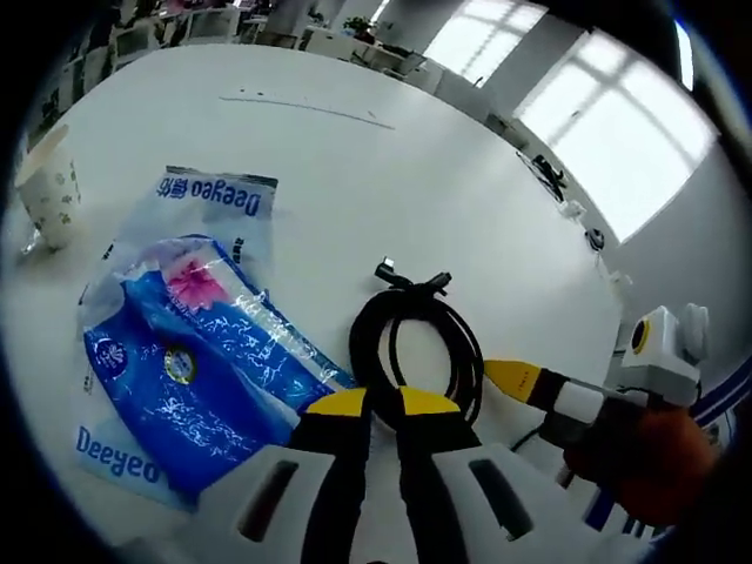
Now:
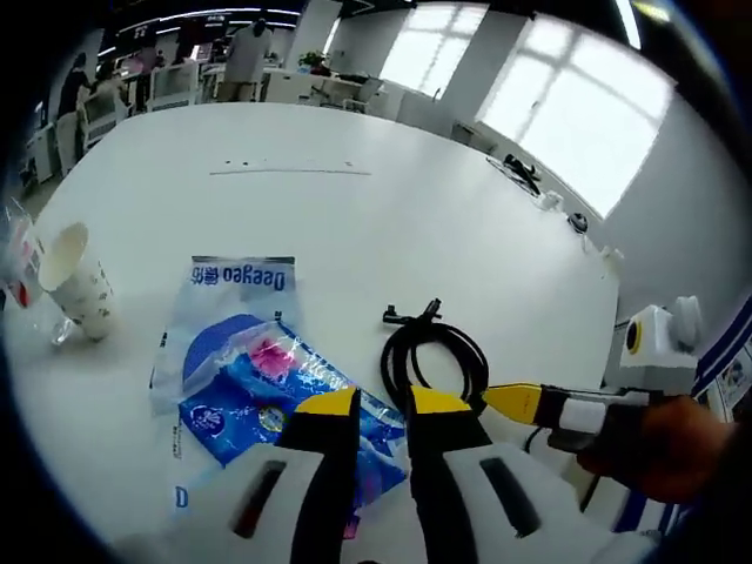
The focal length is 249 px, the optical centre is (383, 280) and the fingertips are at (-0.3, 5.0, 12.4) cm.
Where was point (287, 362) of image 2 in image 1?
[213, 292]
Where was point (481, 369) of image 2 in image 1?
[473, 363]
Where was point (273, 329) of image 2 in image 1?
[206, 248]
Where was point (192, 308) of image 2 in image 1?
[147, 221]
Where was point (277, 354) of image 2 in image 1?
[205, 280]
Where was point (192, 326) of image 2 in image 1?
[140, 240]
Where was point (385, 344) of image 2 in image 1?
[364, 306]
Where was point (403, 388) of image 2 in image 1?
[371, 361]
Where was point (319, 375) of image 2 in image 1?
[251, 313]
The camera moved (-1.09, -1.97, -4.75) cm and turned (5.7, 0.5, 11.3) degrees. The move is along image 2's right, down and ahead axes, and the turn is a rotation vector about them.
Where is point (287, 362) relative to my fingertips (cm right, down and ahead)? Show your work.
In image 1: (213, 292)
Lens distortion: too large to triangulate
Estimated depth ≈ 15.9 cm
Right of the camera ≈ -6.8 cm
Down from the camera ≈ 5.8 cm
From the fingertips = (right, down, depth) - fingertips = (-6.8, 5.8, 15.9) - (-0.3, 5.0, 12.4) = (-6.5, 0.8, 3.5) cm
If I closed now, would that point be between the fingertips? no
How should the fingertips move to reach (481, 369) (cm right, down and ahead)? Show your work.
In image 1: (473, 363)
Lens distortion: too large to triangulate
Estimated depth ≈ 21.9 cm
Right of the camera ≈ 9.5 cm
Down from the camera ≈ 8.7 cm
From the fingertips = (right, down, depth) - fingertips = (9.5, 8.7, 21.9) - (-0.3, 5.0, 12.4) = (9.8, 3.7, 9.5) cm
If I closed now, would that point be between the fingertips? no
